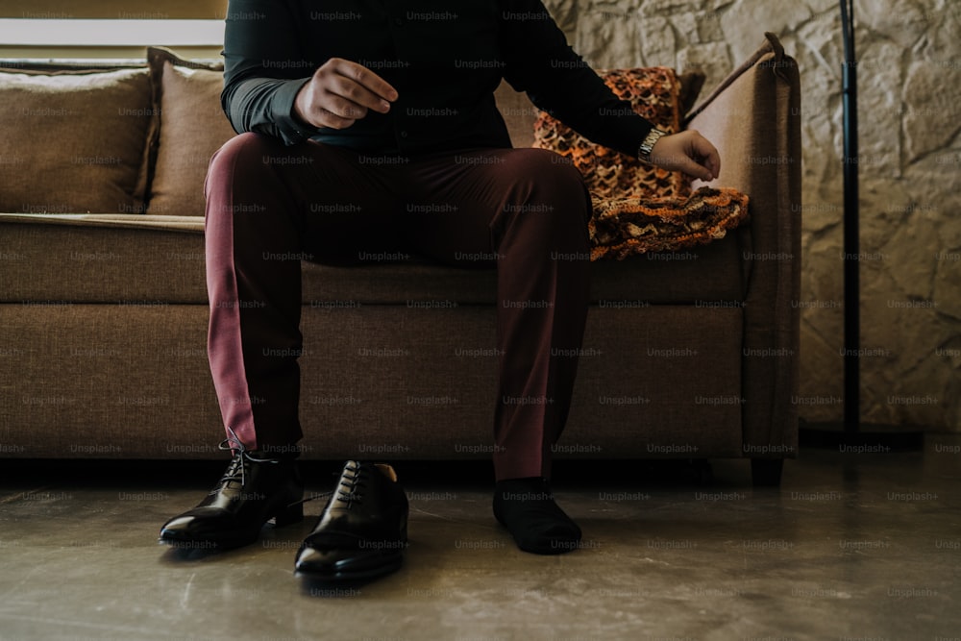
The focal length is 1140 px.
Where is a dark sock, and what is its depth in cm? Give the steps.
Location: (534, 516)
Edges: (497, 481), (571, 550)
Size in pixels = √((571 − 497)² + (550 − 481)²) = 101 px
Physical size ≈ 12.9 cm
Depth = focal length × physical size ÷ size in pixels = 1140 × 12.9 ÷ 101 = 145.6 cm
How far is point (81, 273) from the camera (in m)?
1.85
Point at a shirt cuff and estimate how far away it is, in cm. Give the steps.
Location: (287, 112)
Edges: (284, 81), (294, 143)
Size in pixels = √((294 − 284)² + (143 − 81)²) = 63 px
Physical size ≈ 8.2 cm
Depth = focal length × physical size ÷ size in pixels = 1140 × 8.2 ÷ 63 = 148.4 cm
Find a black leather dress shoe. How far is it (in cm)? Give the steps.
Location: (240, 504)
Edges: (161, 542), (296, 473)
Size in pixels = √((296 − 161)² + (542 − 473)²) = 152 px
Physical size ≈ 19.4 cm
Depth = focal length × physical size ÷ size in pixels = 1140 × 19.4 ÷ 152 = 145.5 cm
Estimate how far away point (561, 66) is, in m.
1.88
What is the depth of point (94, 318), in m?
1.83
